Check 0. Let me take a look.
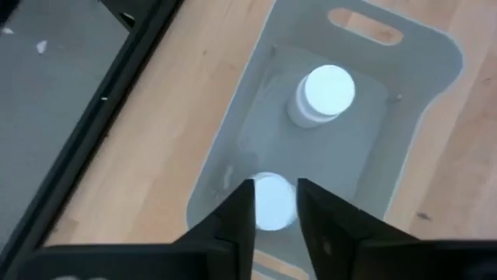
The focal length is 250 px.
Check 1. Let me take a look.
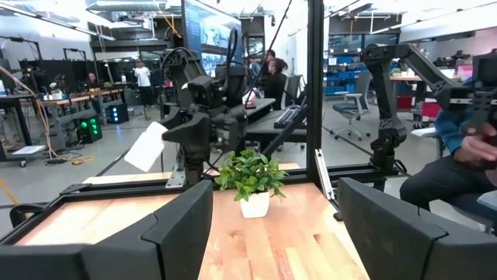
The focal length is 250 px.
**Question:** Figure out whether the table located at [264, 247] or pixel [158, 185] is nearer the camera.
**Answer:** The table located at [264, 247] sits closer.

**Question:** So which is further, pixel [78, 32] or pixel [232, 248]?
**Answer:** That's pixel [78, 32].

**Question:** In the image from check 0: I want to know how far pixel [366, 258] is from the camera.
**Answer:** I'd estimate 5.2 centimetres.

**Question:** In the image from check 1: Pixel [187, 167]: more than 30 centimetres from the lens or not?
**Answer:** yes

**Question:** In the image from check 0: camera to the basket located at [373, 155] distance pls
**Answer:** 23.6 centimetres.

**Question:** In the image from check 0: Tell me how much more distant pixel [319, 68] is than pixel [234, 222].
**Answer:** Roughly 10.7 centimetres farther from the camera.

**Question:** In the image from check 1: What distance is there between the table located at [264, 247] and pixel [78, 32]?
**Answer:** Looks like 631.4 centimetres.

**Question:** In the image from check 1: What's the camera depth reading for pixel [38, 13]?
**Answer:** Roughly 461.5 centimetres from the viewpoint.

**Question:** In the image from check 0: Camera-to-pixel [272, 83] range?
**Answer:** Looks like 24.0 centimetres.

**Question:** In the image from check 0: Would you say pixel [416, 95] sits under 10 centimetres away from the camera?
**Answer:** no

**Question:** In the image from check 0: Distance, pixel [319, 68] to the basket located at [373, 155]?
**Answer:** Estimated: 11.1 centimetres.

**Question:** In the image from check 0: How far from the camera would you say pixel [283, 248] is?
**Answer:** Its depth is about 23.0 centimetres.

